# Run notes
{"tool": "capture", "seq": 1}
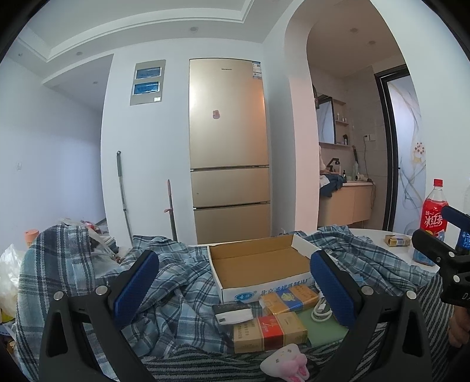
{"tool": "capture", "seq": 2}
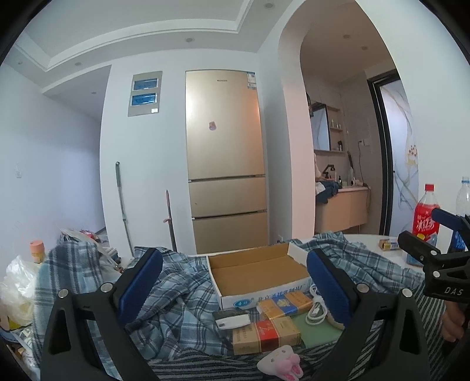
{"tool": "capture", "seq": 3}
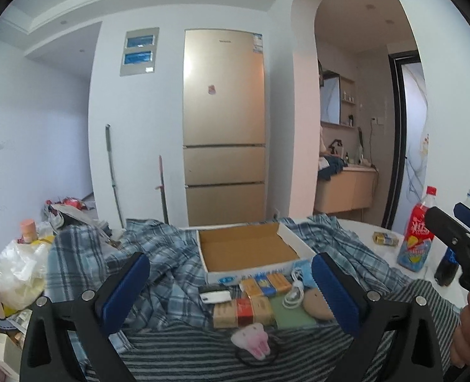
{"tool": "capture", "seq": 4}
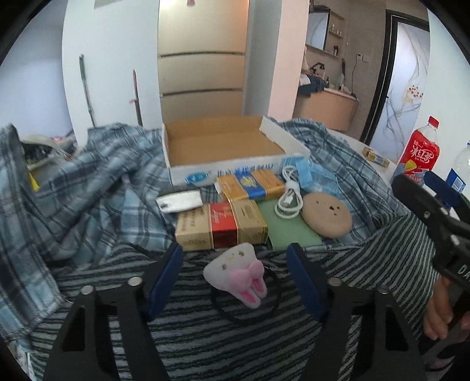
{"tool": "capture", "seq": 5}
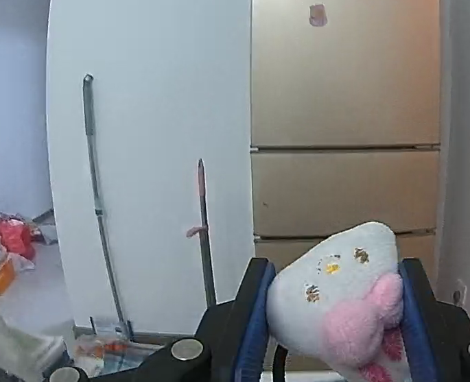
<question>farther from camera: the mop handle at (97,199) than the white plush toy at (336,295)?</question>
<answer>yes</answer>
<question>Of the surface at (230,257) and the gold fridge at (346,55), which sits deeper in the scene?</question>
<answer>surface at (230,257)</answer>
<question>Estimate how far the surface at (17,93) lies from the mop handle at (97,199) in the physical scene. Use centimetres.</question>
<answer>207.0</answer>
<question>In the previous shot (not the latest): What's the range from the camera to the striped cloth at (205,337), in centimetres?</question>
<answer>9.4</answer>
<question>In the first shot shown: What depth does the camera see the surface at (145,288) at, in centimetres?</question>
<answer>8.0</answer>
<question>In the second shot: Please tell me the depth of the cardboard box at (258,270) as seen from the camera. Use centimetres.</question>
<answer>42.8</answer>
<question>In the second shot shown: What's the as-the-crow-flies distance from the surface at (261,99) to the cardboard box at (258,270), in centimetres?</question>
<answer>181.2</answer>
